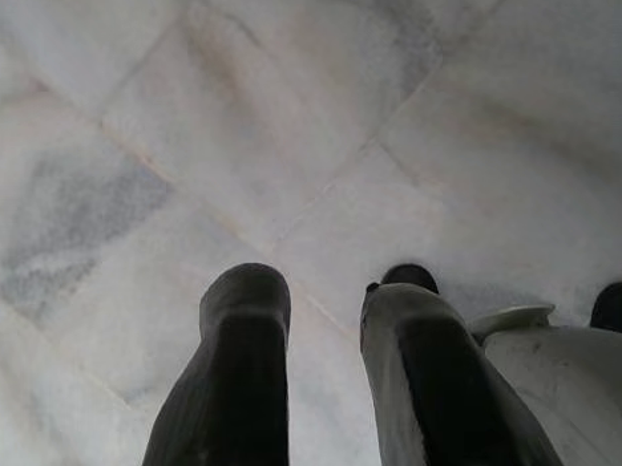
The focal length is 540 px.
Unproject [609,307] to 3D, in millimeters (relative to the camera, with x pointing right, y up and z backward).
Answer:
(325, -82, -603)

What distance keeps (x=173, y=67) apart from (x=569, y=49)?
1.510ft

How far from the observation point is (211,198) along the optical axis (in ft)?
2.12

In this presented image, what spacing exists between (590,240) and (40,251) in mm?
658

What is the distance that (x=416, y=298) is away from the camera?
8.7cm

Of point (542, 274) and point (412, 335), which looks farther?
point (542, 274)

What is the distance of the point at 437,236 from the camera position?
628 mm

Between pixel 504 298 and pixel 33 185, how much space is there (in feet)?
1.93

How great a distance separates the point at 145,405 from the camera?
652mm

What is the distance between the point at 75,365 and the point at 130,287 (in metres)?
0.12

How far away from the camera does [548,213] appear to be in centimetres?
62.1

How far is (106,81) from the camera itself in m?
0.65

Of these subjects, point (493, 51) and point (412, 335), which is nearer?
point (412, 335)

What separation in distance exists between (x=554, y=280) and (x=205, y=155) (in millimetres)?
430

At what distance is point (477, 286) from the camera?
2.051ft

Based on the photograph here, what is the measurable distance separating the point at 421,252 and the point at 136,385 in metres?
0.38

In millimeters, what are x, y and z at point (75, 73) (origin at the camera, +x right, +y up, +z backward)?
(-296, 200, -655)

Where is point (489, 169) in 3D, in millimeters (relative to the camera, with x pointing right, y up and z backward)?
(203, 73, -626)

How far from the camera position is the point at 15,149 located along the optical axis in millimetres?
660

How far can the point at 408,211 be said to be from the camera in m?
0.63
